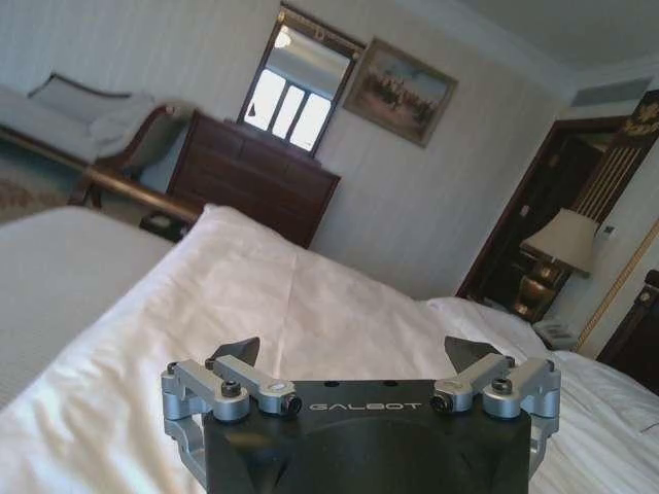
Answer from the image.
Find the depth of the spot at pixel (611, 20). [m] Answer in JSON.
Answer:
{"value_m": 2.54}
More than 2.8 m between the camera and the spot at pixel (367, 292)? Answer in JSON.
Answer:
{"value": false}
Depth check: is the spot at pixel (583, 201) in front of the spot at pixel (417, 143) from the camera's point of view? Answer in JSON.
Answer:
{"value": true}
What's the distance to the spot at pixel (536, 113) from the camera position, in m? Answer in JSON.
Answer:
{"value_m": 3.53}
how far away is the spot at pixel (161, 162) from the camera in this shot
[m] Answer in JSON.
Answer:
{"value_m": 3.34}
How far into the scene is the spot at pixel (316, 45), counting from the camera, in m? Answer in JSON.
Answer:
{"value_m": 3.21}
